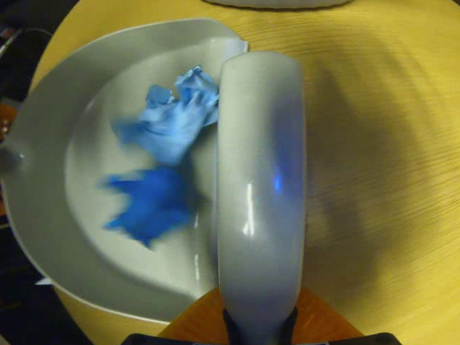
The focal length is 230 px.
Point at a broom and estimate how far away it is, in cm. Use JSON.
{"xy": [259, 189], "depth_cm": 8.3}
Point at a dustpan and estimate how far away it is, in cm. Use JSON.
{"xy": [84, 147], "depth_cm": 14.5}
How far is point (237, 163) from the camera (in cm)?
8.5
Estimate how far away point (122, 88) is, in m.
0.14
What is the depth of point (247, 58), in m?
0.08
